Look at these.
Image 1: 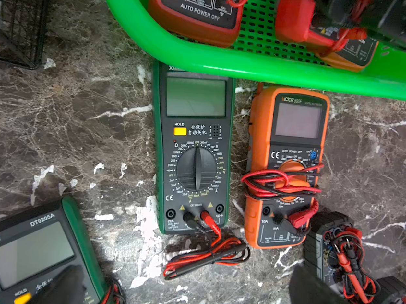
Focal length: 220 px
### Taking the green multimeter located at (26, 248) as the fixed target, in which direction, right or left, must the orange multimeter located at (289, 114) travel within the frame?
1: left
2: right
1: left

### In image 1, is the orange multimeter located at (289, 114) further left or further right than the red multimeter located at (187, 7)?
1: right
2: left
1: right

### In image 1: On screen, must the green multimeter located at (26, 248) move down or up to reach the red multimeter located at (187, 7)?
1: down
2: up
2: up

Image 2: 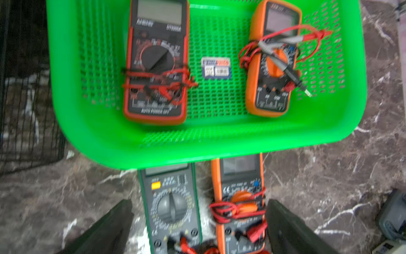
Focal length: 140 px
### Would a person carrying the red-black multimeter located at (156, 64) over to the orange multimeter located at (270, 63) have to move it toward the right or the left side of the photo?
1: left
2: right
2: right

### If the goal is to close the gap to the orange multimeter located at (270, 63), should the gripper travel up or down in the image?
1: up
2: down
1: up

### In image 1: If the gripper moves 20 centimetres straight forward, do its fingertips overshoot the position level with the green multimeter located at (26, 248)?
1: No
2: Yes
2: Yes

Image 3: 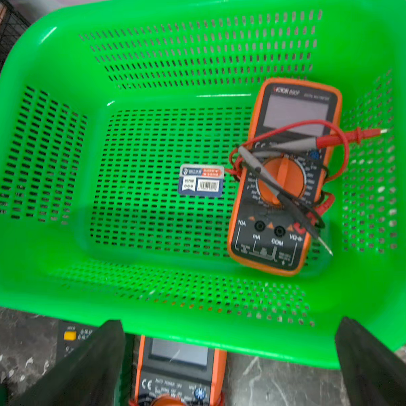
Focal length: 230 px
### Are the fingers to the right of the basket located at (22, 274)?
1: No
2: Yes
2: Yes

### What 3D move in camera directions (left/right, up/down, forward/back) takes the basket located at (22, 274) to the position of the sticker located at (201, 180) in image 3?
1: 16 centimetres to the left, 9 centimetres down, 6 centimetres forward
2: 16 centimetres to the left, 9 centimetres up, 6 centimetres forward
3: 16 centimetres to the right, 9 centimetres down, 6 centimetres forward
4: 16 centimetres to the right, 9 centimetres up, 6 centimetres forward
4: 16 centimetres to the right, 9 centimetres up, 6 centimetres forward

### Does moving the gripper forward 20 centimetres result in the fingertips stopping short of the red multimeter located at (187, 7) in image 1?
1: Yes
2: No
2: No

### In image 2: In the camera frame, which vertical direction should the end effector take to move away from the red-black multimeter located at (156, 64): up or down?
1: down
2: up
1: down

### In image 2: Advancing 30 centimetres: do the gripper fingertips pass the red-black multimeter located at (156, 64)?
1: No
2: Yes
2: Yes

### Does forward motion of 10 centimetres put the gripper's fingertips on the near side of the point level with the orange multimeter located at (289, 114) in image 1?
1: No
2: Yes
2: Yes

